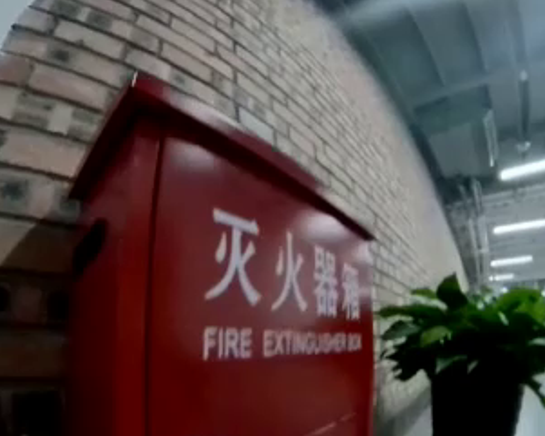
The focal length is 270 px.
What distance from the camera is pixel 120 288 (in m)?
0.116

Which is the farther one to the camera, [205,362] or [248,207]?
[248,207]

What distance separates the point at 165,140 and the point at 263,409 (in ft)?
0.635

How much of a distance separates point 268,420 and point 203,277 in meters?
0.116

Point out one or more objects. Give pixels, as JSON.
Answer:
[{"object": "potted plant", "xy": [486, 355]}, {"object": "brick wall", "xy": [162, 46]}]

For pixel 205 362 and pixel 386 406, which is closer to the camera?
pixel 205 362

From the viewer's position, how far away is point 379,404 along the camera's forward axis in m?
0.803

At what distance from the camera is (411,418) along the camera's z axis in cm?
108.5

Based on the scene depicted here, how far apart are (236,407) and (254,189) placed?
0.526 ft

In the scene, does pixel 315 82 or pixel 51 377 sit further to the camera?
pixel 315 82

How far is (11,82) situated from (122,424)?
1.390 feet

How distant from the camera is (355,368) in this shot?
0.282 metres

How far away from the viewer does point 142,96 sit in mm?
153

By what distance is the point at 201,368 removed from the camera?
13.4cm

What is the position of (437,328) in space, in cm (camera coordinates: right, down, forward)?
(37.9, 21.9, 55.7)

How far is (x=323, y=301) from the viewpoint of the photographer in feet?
0.833

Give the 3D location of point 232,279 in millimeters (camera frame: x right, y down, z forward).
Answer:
(-25, 39, 173)

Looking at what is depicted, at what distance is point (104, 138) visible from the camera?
18.0 cm
